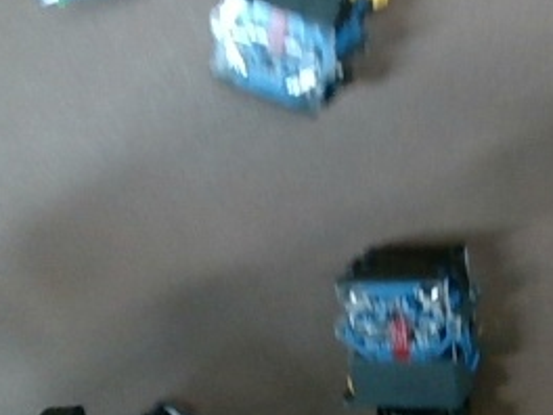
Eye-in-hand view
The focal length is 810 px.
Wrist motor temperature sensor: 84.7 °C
### Please tell me whether the spot located at [409, 372] or pixel [3, 84] is farther from the camera.
Pixel [3, 84]

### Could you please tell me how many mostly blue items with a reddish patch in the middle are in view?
Two items.

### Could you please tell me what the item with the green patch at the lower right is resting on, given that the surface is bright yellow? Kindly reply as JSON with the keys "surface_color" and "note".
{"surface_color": "greyish brown", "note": "The surface is not bright yellow; it is a plain greyish brown."}

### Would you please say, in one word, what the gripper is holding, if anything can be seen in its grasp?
Nothing

### Check whether the distance from the camera to pixel [468, 179] exceeds 400 mm. (Y/N)
N

### Estimate how far from the lens pixel [290, 382] is.
286 mm

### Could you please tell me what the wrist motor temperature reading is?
It is 84.7 °C.

